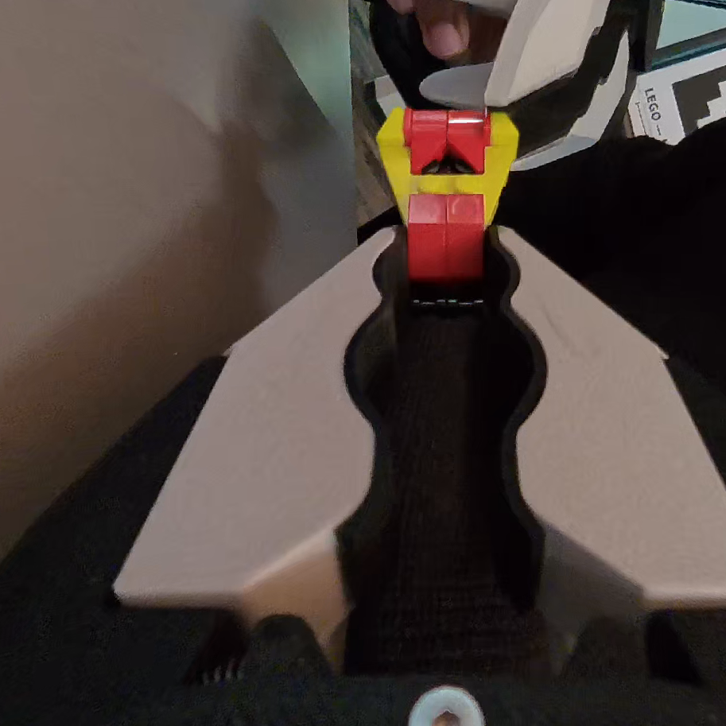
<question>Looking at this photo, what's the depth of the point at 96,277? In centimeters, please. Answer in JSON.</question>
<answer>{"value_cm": 15.2}</answer>
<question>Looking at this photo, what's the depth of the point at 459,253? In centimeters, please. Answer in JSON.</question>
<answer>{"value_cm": 12.9}</answer>
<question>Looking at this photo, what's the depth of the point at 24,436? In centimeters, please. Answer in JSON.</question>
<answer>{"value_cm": 12.8}</answer>
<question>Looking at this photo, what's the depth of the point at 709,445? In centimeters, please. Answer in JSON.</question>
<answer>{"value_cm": 7.6}</answer>
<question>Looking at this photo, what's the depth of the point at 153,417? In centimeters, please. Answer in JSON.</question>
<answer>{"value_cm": 9.0}</answer>
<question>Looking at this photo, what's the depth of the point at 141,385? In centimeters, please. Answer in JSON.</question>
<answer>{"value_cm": 15.8}</answer>
